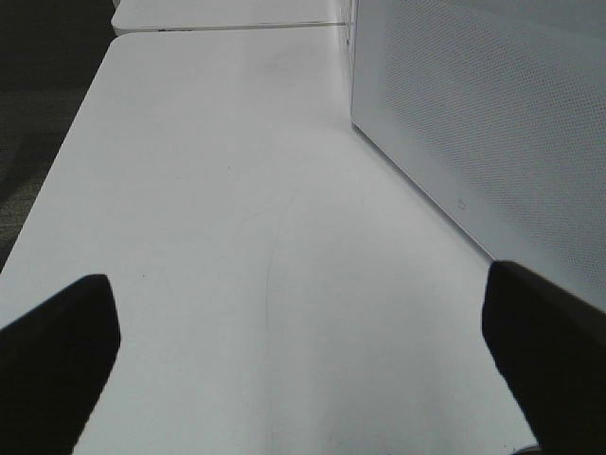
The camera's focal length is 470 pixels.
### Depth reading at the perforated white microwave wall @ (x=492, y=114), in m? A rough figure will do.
About 0.35 m.

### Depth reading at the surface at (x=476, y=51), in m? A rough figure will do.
About 0.34 m.

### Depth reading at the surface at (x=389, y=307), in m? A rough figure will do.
About 0.40 m.

